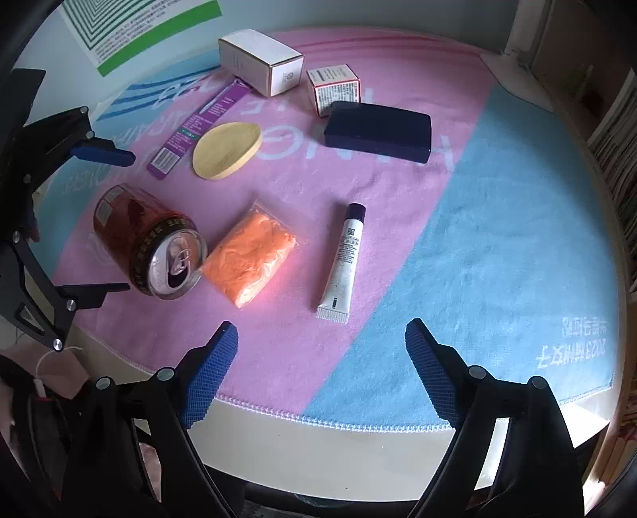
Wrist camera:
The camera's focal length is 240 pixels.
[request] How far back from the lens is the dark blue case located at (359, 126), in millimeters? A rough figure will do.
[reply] 181 mm
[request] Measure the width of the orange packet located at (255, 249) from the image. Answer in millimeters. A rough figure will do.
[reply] 62 mm
